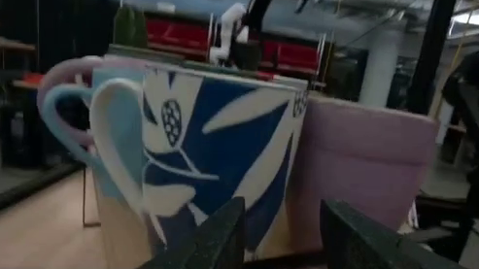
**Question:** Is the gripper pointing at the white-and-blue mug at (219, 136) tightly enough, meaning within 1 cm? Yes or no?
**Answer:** No

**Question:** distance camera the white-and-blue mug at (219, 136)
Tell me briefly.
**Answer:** Its depth is about 13.3 cm.

